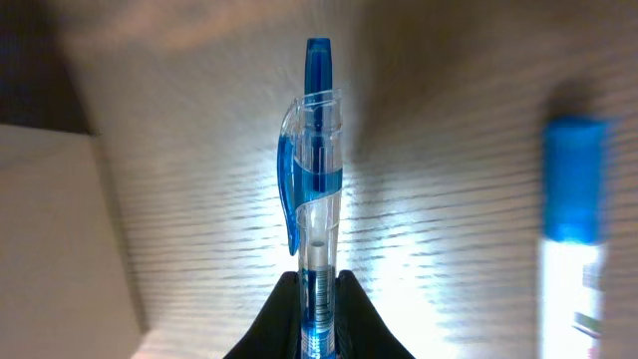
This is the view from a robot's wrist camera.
Which one's nearer, the point at (182, 276) or the point at (498, 134)?
(a) the point at (498, 134)
(b) the point at (182, 276)
a
Of the two, the point at (628, 117) and the point at (440, 234), which is closest to the camera?
(a) the point at (440, 234)
(b) the point at (628, 117)
b
What's the length of the vector from the point at (440, 234) to the point at (498, 134)?
(a) 9.5 cm
(b) 4.4 cm
(c) 44.5 cm
(d) 20.5 cm
b
Camera-to-point at (502, 229) range?
(a) 12.0 cm
(b) 20.3 cm
(c) 7.1 cm
a
Figure out whether the point at (104, 302) or the point at (142, 81) is nearer the camera.
(a) the point at (104, 302)
(b) the point at (142, 81)
b
